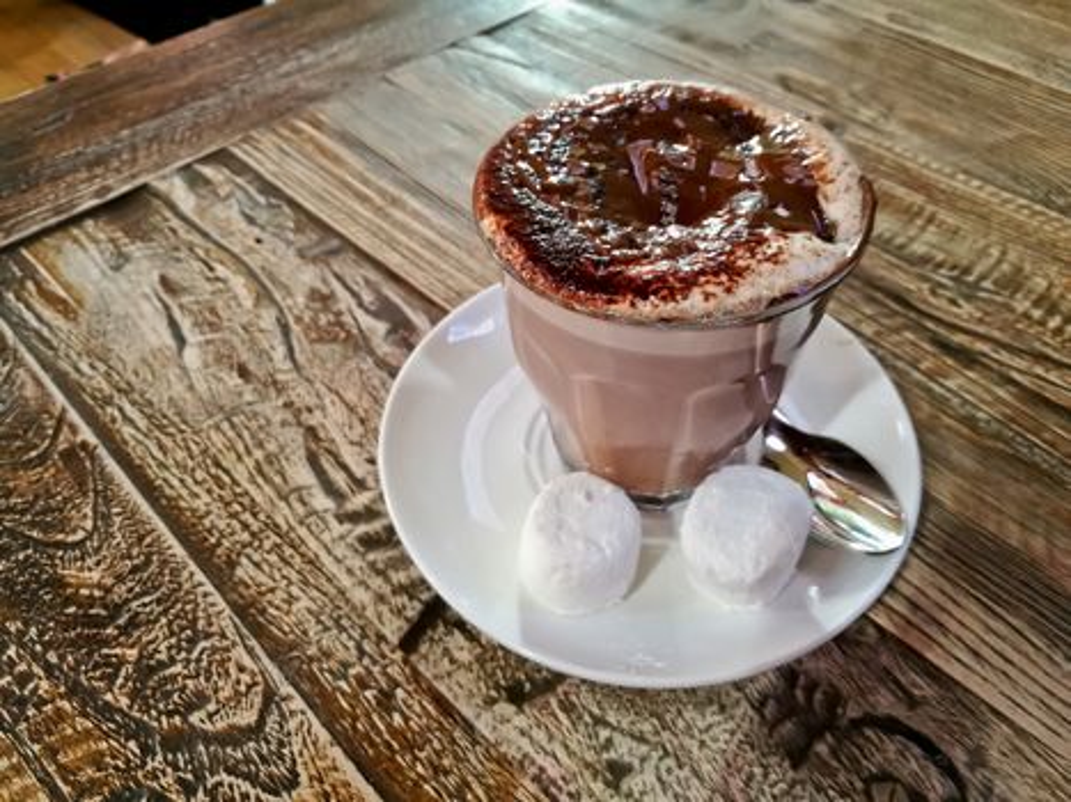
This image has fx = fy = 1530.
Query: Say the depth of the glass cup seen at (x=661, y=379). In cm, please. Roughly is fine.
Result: about 37 centimetres
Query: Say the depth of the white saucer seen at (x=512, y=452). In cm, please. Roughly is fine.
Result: about 40 centimetres
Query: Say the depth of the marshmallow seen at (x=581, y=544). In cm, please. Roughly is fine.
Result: about 35 centimetres
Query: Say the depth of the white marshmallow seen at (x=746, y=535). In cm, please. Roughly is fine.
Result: about 35 centimetres
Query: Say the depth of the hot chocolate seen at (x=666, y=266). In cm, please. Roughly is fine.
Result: about 35 centimetres
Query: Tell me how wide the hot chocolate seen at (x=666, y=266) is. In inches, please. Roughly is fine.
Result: about 3 inches
